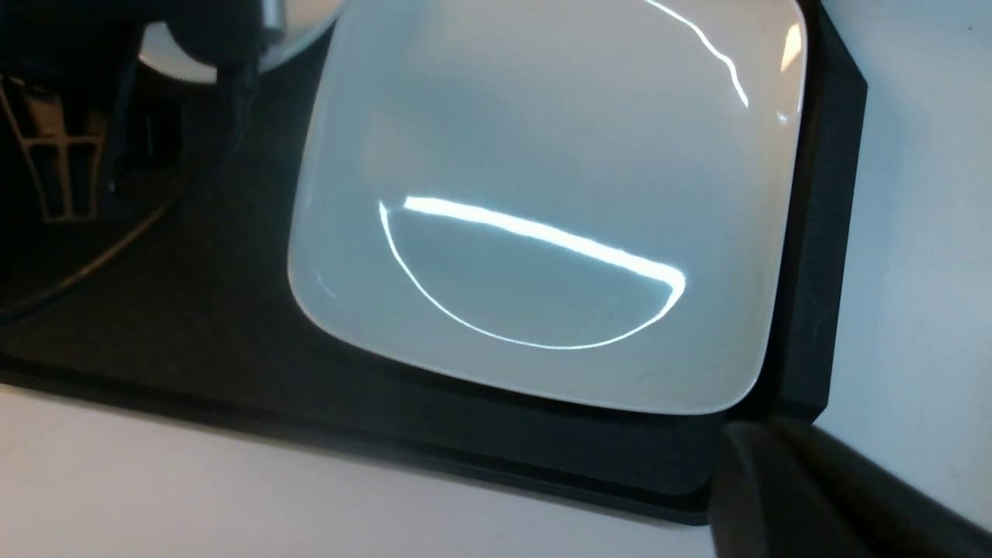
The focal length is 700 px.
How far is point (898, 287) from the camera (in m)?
0.391
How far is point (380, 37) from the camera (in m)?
0.359
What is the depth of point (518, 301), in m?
0.353
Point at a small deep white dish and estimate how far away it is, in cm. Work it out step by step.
Location: (549, 157)
Edge pixels: (304, 151), (786, 215)
Span in the image = √((786 − 304)² + (215 − 151)²) = 486 px
Real span ≈ 24.9 cm
Distance from the camera = focal length × real span ÷ span in the image = 700 × 24.9 ÷ 486 = 35.9 cm
